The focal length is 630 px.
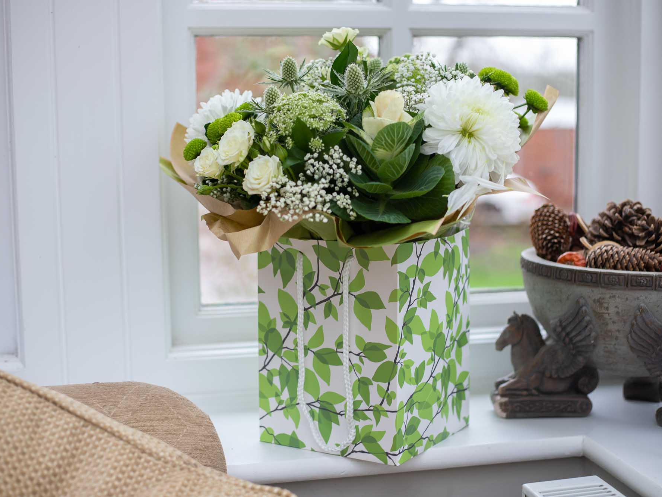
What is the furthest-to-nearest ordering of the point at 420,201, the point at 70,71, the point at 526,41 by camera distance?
the point at 526,41, the point at 70,71, the point at 420,201

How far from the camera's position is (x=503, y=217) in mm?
1195

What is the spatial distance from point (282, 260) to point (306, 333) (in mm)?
101

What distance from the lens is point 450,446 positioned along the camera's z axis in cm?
89

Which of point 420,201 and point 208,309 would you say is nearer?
point 420,201

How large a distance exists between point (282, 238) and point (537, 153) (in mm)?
608

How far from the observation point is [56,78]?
959mm

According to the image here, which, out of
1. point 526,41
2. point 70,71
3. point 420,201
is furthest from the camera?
point 526,41

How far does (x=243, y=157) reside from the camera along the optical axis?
72 centimetres

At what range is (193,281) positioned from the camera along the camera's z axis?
1079 millimetres

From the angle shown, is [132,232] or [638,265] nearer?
[638,265]

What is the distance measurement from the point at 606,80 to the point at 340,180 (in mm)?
698

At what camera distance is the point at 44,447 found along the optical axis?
1.71ft

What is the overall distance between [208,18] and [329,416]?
65cm

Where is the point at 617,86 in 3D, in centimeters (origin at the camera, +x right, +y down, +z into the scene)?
(52, -30, 115)

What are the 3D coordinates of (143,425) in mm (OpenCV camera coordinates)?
(-209, 197, 702)

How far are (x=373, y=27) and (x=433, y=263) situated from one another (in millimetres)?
466

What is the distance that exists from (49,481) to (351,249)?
0.41 m

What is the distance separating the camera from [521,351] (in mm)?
997

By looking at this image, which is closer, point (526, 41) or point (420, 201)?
point (420, 201)

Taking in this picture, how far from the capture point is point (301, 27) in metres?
1.04

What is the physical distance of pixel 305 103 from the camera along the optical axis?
696 mm

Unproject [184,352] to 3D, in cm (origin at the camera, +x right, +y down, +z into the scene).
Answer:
(-25, 18, 106)
